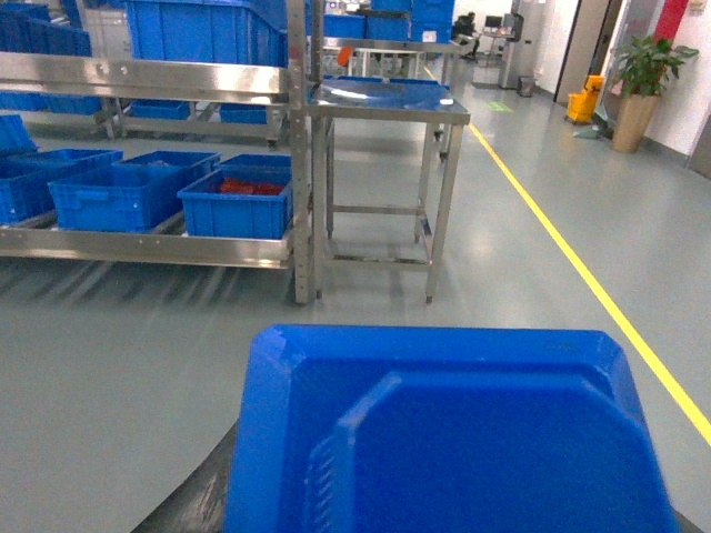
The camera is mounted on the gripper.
- Can you tell how far pixel (316, 93) is from the camera? Reply in plain English.
- It's roughly 1.70 meters from the lens.
- How far are pixel (201, 63) and pixel (316, 93) from each other? Reply in plain English.
- That's roughly 0.54 meters.
- Report the depth value at pixel (201, 63). Reply in plain English.
- Close to 1.25 meters.
- Depth-wise, which is further back, pixel (170, 86) or pixel (284, 313)? Reply in plain English.
- Pixel (284, 313), I'd say.
- Which has the larger distance to the camera, pixel (213, 68) or pixel (179, 240)? Reply in plain English.
- Farther: pixel (179, 240)
